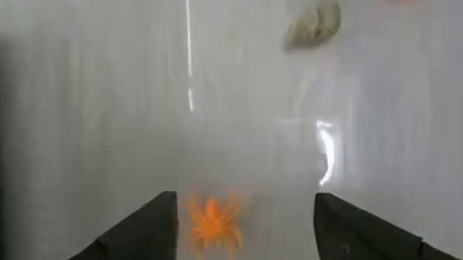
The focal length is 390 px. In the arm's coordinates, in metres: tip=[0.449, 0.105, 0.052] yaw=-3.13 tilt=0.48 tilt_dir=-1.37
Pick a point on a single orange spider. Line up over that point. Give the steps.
Single orange spider: pixel (215, 221)
Where the gripper would land: (249, 203)
Offset right in the picture ≈ -0.014 m
Offset up in the picture ≈ -0.008 m
Picture right, in the arm's axes = (cos(yaw), sin(yaw)) = (cos(-3.13), sin(-3.13)) = (-1.000, -0.012)
Picture up, in the arm's axes = (-sin(yaw), cos(yaw)) = (0.012, -1.000)
Move = offset right × picture right + offset up × picture up = -0.014 × (-1.000, -0.012) + (-0.008) × (0.012, -1.000) = (0.014, 0.008) m
New position = tip + move = (0.449, 0.105) + (0.014, 0.008) = (0.463, 0.113) m
Distance to move = √(0.014² + 0.008²) = 0.016 m
Already lined up (within 0.02 m)? 0.016 < 0.02, so yes
